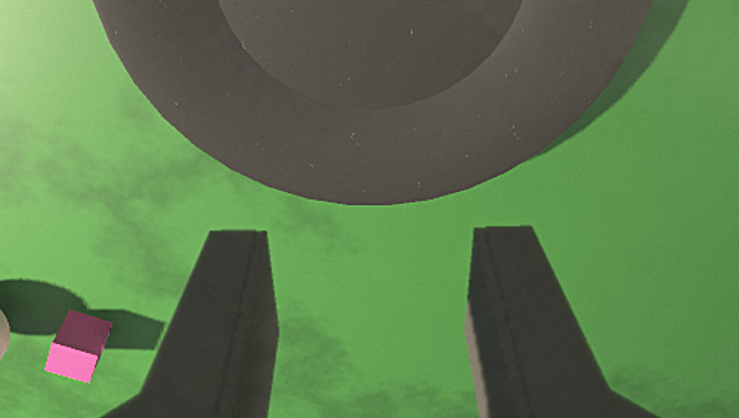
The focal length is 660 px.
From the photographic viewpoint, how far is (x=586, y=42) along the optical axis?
0.985ft

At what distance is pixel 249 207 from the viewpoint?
0.373 m

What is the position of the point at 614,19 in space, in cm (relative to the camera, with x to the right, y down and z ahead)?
(10.9, -8.4, 29.3)

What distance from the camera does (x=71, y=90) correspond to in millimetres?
330

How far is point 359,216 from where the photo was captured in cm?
37.6

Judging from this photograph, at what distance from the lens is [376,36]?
30.7cm

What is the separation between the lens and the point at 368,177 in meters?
0.345

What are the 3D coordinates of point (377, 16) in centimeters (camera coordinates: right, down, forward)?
(0.4, -8.9, 30.2)

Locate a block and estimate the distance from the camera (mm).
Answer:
(79,346), 407 mm

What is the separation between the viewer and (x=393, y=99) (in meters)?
0.327

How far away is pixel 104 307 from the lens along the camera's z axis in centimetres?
42.2

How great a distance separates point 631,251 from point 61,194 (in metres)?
0.329
